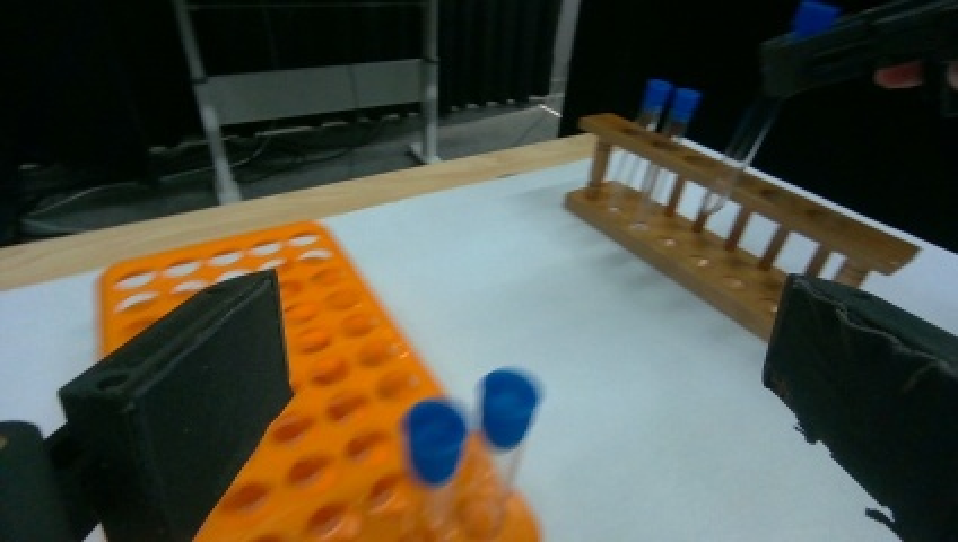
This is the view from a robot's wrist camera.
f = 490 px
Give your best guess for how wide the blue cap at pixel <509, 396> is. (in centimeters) 1.3 centimeters
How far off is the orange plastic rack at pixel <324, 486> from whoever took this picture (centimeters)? Roughly 17.6 centimeters.
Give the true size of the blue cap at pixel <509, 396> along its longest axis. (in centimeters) Probably 2.1 centimeters.
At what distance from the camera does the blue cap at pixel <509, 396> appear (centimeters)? About 13.0 centimeters from the camera.
